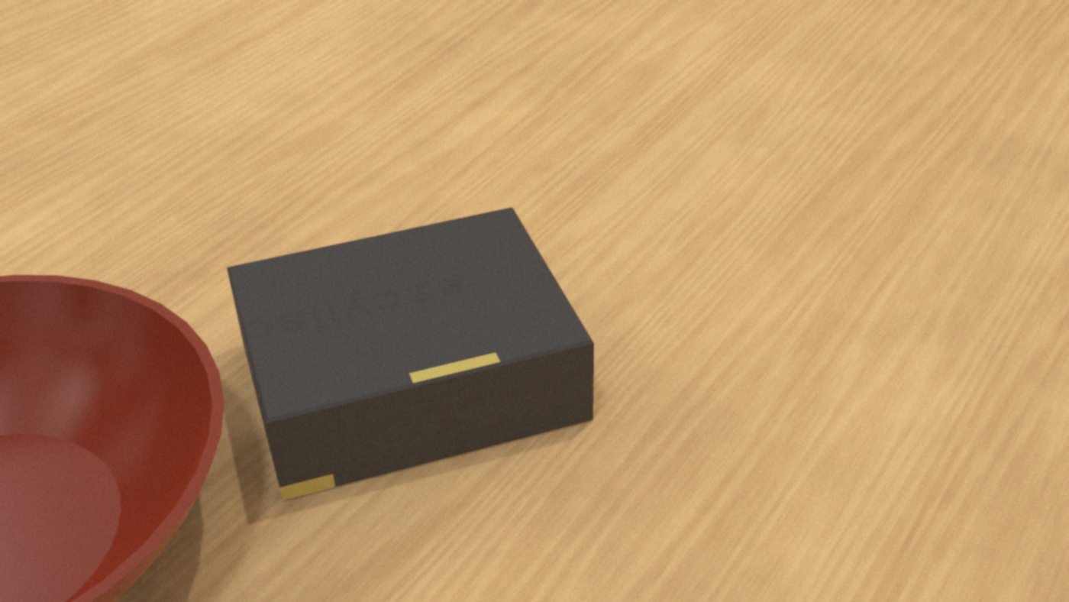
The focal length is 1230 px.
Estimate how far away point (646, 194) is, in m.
0.442
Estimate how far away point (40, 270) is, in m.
0.413
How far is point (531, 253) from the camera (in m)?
0.364
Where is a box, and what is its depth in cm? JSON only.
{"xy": [409, 349], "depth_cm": 33.1}
